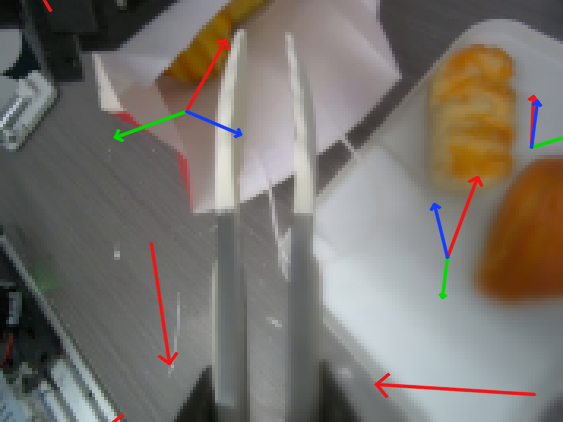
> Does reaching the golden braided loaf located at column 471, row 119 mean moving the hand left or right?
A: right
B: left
A
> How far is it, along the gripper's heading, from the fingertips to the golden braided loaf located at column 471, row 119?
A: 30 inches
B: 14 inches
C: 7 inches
C
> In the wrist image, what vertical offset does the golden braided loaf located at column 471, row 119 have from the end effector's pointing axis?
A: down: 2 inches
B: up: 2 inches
B
